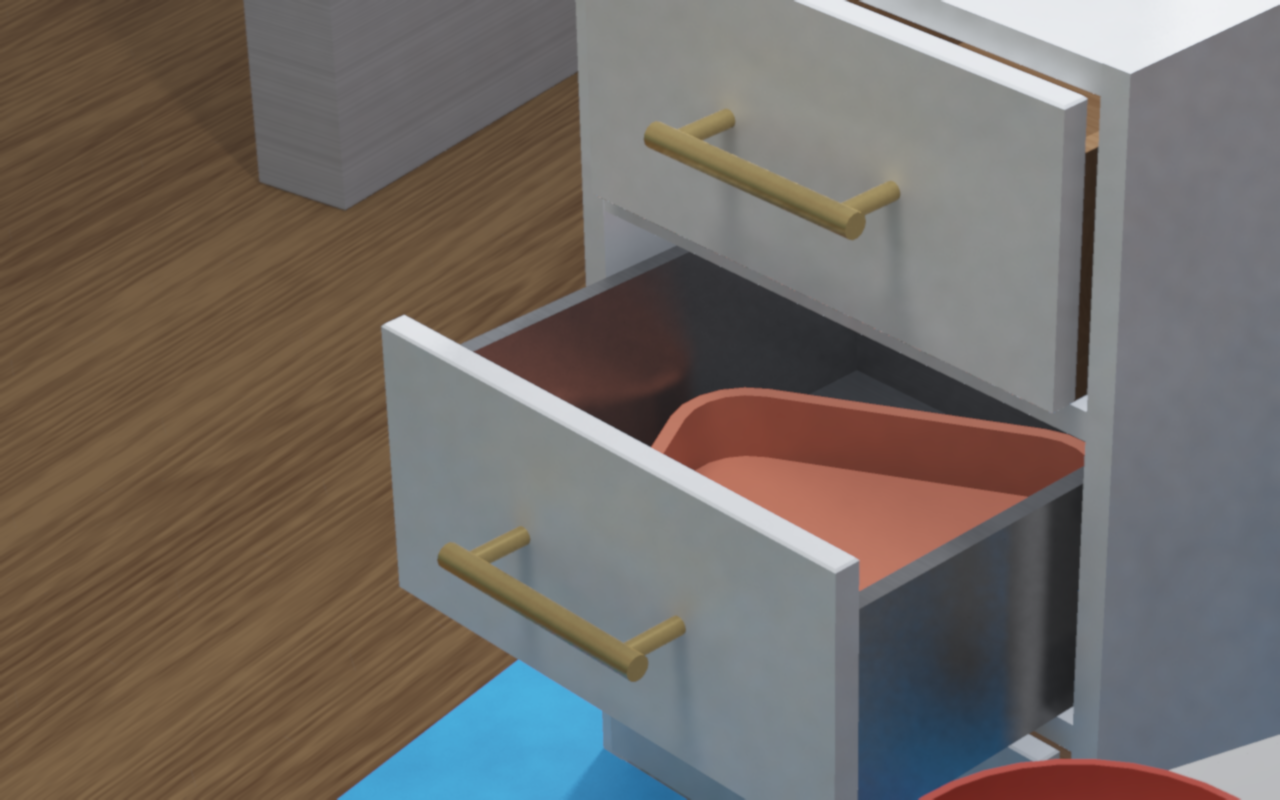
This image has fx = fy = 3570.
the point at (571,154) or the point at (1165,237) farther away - the point at (571,154)
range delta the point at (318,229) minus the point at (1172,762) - 6.8ft
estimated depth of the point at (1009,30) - 4.2ft
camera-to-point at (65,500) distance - 10.0ft
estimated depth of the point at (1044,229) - 4.2ft
